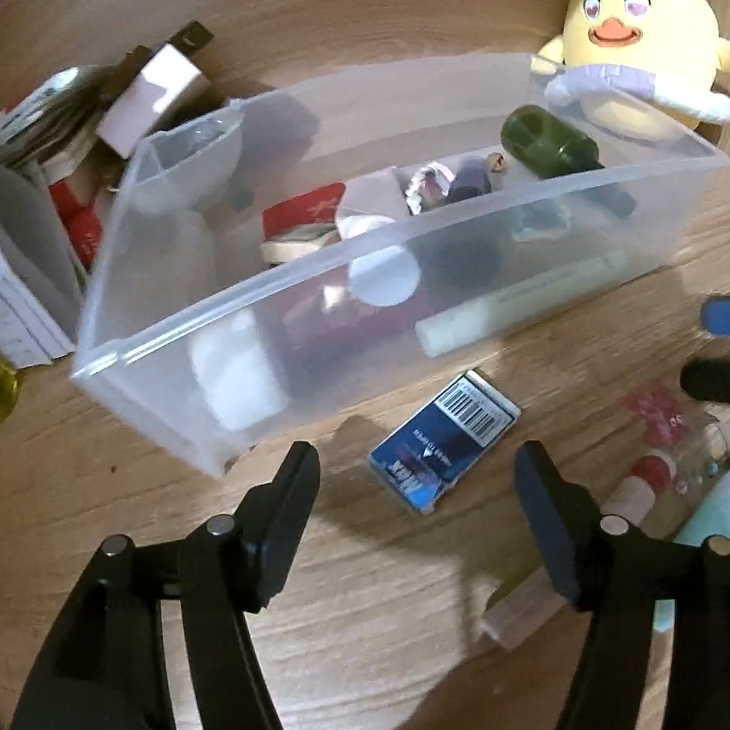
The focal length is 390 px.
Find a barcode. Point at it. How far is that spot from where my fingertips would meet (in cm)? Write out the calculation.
Where the fingertips would meet: pixel (416, 451), depth ≈ 13.1 cm
Barcode: pixel (474, 411), depth ≈ 13.5 cm
Forward = object depth - fingertip depth = 13.5 - 13.1 = 0.4 cm
Right of the fingertips ≈ 2.0 cm
Down from the fingertips ≈ -1.3 cm
Total distance = sqrt(forward^2 + right^2 + down^2) = sqrt(0.4^2 + 2.0^2 + (-1.3)^2) = 2.4 cm
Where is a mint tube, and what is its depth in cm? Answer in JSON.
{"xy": [722, 505], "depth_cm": 9.7}
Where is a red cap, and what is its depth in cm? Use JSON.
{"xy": [655, 470], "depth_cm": 11.4}
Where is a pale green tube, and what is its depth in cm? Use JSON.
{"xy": [520, 309], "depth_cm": 14.7}
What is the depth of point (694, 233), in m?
0.200
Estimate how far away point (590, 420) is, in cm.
13.6
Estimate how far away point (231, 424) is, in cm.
11.6
